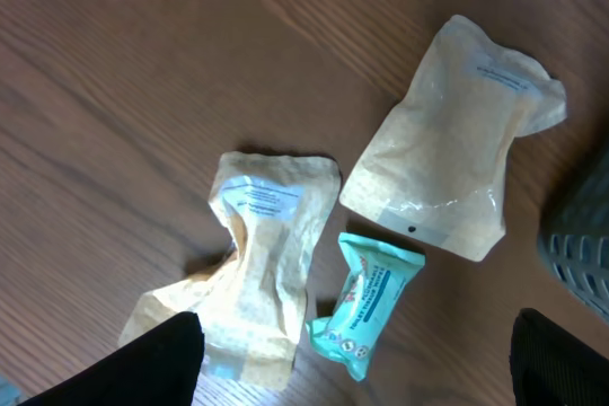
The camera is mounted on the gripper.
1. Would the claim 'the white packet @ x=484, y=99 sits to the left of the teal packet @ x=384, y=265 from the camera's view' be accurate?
no
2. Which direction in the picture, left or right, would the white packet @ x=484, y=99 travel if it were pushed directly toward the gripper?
left
